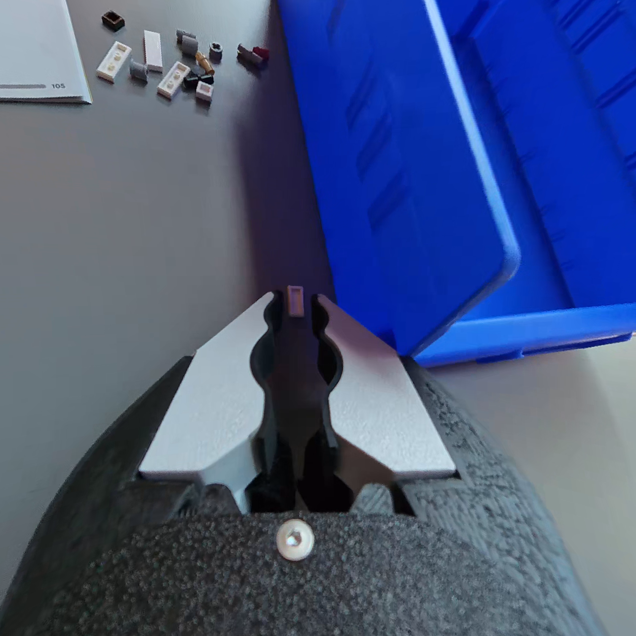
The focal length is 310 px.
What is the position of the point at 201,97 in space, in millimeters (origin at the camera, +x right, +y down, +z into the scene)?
(-65, -121, 170)

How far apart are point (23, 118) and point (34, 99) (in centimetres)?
1.1

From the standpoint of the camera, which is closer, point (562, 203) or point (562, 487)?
point (562, 487)

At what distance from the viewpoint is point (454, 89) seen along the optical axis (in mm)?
77

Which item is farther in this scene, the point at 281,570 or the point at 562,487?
the point at 562,487

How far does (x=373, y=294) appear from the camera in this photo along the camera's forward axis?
12.1 cm

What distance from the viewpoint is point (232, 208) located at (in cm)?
16.1

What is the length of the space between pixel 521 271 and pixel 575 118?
0.368 feet

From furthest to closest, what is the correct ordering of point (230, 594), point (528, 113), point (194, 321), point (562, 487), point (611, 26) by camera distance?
point (528, 113) → point (611, 26) → point (562, 487) → point (194, 321) → point (230, 594)

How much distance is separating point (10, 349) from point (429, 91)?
0.539 ft

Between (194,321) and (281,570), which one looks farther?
(194,321)

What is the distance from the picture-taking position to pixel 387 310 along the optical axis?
0.368 feet

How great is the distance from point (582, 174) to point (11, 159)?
0.332 m

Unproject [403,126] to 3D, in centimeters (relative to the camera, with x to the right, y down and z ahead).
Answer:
(2.5, -5.7, 9.5)

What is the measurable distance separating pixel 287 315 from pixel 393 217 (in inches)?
2.85

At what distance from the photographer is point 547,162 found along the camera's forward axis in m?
0.246

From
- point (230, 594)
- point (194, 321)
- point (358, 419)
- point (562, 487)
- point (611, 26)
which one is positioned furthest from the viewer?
point (611, 26)

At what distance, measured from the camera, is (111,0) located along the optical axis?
0.559ft

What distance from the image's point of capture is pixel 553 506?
6.96 inches

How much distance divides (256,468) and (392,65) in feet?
0.399

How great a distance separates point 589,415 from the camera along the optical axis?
0.684ft

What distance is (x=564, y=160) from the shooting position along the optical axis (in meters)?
0.237

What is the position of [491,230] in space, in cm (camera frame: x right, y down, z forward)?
(3.6, -1.8, 6.8)
